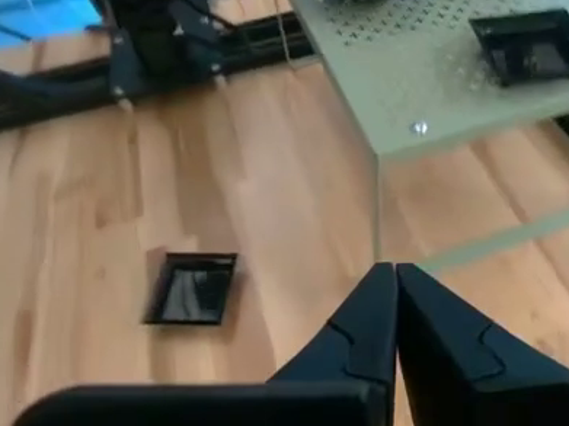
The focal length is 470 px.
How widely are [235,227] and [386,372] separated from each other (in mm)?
367

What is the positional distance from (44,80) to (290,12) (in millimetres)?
292

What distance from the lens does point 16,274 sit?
43.4 cm

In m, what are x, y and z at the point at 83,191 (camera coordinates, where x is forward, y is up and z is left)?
(0.483, 0.021, 0.189)

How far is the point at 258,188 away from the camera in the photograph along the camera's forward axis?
17.58 inches

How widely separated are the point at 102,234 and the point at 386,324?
1.348ft

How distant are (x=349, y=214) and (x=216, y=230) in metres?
0.117

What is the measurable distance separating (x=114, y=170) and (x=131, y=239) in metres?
0.093

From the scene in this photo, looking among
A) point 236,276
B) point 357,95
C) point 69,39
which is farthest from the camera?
point 69,39

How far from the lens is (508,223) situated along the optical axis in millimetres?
373

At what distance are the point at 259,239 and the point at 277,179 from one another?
0.222 ft

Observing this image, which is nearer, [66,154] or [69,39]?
[66,154]

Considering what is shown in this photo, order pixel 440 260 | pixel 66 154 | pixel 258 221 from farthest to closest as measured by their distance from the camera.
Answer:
1. pixel 66 154
2. pixel 258 221
3. pixel 440 260

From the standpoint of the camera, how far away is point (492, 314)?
1.081 feet

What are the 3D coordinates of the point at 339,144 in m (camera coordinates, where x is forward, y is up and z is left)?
(0.463, 0.067, -0.056)

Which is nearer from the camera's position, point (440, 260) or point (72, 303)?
point (440, 260)

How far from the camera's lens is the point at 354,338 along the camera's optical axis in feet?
0.227

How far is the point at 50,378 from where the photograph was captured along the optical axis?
1.211 ft

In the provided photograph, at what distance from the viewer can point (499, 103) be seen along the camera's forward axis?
250mm

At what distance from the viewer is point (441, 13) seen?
0.310 m

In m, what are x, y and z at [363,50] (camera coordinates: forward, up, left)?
(0.299, 0.105, -0.051)

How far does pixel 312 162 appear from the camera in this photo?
1.489 ft

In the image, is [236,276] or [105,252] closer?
[236,276]
